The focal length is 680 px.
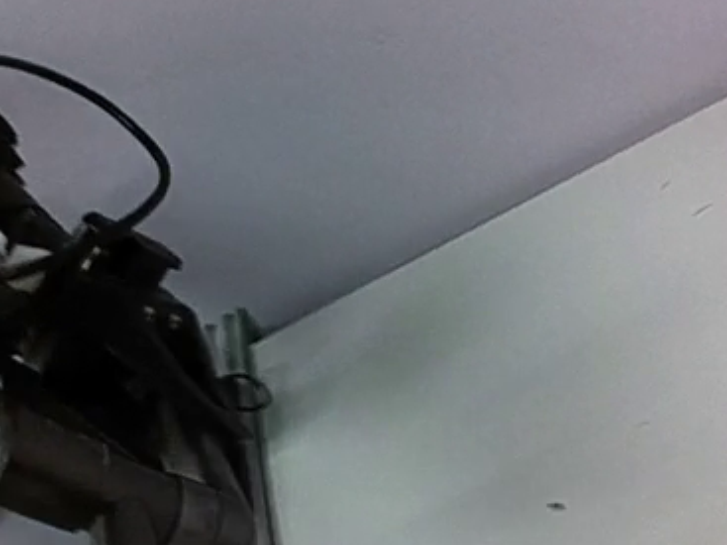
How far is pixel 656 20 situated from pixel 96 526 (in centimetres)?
76.4

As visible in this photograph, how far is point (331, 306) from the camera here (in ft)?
2.627

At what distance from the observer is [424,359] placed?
672 millimetres

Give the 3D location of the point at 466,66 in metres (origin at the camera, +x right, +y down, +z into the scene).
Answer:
(0.108, -0.220, 0.700)

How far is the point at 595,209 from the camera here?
71.9 centimetres

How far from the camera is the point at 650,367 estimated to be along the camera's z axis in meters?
0.542

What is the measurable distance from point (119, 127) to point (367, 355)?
1.156 feet

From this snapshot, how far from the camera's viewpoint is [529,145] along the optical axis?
2.503 feet

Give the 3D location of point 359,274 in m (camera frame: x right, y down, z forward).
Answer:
(-0.005, 0.002, 0.820)

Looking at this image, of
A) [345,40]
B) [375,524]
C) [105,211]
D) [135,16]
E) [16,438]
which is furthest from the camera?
[105,211]

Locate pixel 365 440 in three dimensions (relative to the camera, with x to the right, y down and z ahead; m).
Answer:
(0.001, 0.158, 0.628)

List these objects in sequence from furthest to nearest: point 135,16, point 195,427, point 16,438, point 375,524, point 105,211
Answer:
1. point 105,211
2. point 135,16
3. point 375,524
4. point 195,427
5. point 16,438

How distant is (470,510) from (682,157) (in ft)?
1.532

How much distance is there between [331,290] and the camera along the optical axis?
2.707 feet

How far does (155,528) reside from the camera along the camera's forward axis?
17.7 centimetres

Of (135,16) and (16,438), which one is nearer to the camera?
(16,438)

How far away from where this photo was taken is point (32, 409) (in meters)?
0.167

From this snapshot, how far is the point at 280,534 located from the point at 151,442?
383 millimetres

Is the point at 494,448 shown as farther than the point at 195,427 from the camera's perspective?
Yes

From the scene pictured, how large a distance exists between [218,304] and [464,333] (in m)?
0.306

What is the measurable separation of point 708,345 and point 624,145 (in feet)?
1.094

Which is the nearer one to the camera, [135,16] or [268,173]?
[135,16]

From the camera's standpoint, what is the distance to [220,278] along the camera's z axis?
788mm
